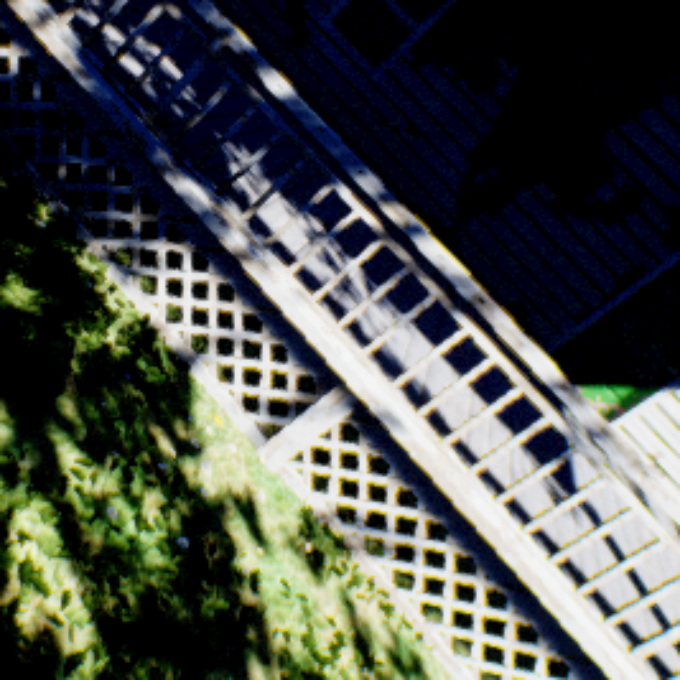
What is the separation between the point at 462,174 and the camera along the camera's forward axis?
409 inches

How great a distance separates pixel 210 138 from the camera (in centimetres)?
705

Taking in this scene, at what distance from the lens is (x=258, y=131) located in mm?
8391

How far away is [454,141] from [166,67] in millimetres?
4170

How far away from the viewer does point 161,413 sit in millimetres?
5768

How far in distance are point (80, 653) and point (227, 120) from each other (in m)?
5.23

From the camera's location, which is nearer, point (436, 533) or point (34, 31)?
point (34, 31)

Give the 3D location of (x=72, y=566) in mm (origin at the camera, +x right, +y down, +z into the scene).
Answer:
(-1416, 1156, 4334)

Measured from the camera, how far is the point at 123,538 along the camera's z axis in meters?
4.76

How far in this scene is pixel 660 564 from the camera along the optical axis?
358 inches

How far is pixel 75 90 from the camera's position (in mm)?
5898

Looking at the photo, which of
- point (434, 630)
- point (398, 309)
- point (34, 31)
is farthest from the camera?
point (398, 309)

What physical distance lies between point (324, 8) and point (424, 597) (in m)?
6.98

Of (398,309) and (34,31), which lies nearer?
(34,31)

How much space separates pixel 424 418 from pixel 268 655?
2.20m

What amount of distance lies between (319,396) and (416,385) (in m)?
1.05

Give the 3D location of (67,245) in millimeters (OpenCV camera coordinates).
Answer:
(-2112, -724, 6015)

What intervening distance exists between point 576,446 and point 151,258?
3.61 m

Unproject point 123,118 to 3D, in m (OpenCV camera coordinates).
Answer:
(-1.60, -1.64, 5.69)

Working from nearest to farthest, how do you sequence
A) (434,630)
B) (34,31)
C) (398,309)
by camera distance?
(34,31) < (434,630) < (398,309)

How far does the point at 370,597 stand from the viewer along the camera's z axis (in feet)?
21.2

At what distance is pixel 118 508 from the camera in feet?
16.0
